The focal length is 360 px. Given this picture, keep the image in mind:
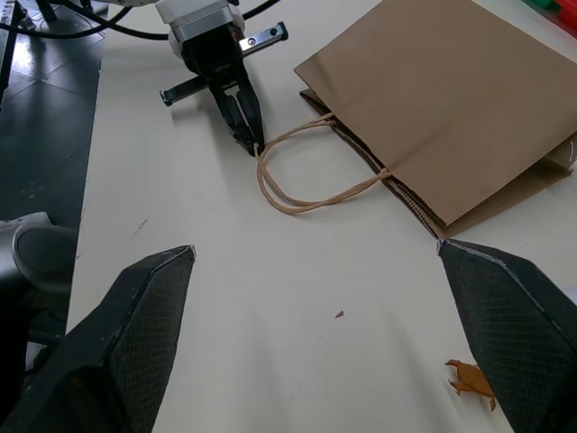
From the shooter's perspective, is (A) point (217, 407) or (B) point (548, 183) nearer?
(A) point (217, 407)

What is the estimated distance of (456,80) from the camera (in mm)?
281

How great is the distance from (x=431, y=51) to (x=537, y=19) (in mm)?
262

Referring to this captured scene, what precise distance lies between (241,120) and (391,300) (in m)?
0.182

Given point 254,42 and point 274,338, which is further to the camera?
point 254,42

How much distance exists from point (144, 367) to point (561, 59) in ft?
1.083

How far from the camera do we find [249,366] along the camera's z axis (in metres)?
0.199

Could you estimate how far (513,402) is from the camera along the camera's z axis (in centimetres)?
6.9

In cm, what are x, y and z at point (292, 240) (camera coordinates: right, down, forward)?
(0.6, 1.7, 24.7)

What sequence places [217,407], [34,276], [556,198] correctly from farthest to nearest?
[34,276]
[556,198]
[217,407]

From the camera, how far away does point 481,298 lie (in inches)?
3.19

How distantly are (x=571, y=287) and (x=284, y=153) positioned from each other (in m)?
0.220

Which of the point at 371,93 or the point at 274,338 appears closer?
the point at 274,338

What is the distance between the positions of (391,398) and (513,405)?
5.34 inches

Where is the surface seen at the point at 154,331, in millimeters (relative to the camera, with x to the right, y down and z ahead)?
(-27, 24, 73)

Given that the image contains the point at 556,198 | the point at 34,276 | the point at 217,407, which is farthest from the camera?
the point at 34,276

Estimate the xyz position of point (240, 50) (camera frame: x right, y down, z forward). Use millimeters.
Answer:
(-36, -136, 289)

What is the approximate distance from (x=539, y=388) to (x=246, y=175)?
0.239 metres

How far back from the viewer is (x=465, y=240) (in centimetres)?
24.5

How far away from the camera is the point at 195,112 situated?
322 mm

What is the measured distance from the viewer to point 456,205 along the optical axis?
24.5 cm

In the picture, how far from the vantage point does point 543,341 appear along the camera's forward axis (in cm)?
6.2

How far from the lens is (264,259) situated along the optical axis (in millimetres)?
239
